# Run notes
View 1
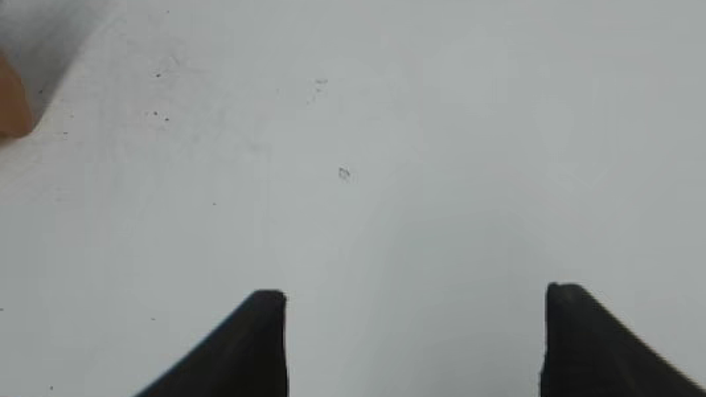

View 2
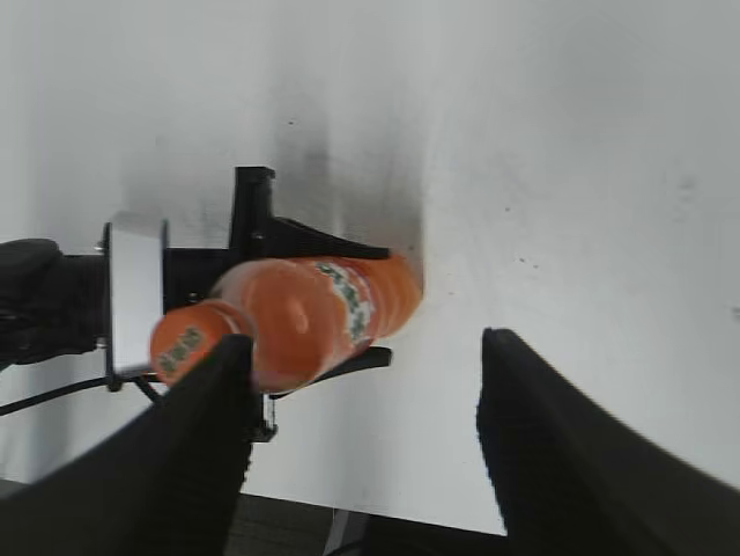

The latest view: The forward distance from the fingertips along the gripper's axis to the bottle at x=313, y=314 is 10.7 cm.
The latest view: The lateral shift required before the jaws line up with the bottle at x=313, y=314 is 2.0 cm to the left.
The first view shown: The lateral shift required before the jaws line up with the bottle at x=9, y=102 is 23.7 cm to the left.
